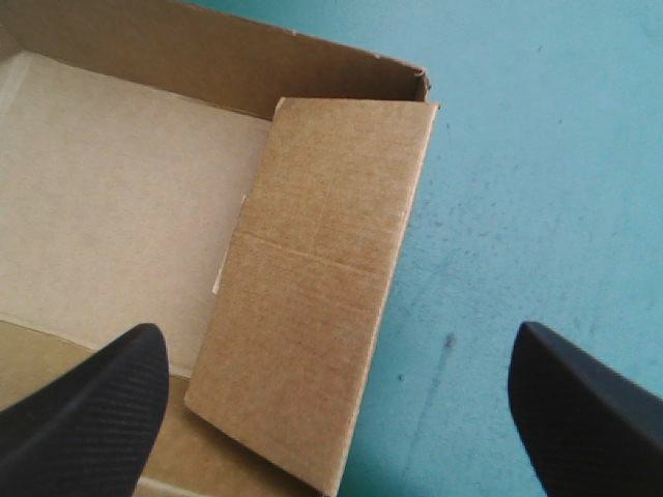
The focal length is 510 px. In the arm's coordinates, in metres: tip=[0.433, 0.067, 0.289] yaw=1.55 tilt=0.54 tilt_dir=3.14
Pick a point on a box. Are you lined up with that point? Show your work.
Box: pixel (160, 119)
Where the gripper would land: (333, 332)
Gap right in the image ~ -0.122 m
Gap up in the image ~ 0.141 m
Image right, in the arm's axes = (cos(yaw), sin(yaw)) = (cos(1.55), sin(1.55)) = (0.021, 1.000)
Image up, in the arm's axes = (-sin(yaw), cos(yaw)) = (-1.000, 0.021)
Move = gap right * image right + gap up * image up = -0.122 * (0.021, 1.000) + 0.141 * (-1.000, 0.021) = (-0.144, -0.119) m
New position = tip + move = (0.433, 0.067) + (-0.144, -0.119) = (0.289, -0.052) m
Distance to move = sqrt((-0.144)**2 + (-0.119)**2) = 0.187 m
Lined up (within 0.02 m)? 0.187 >= 0.02, so no
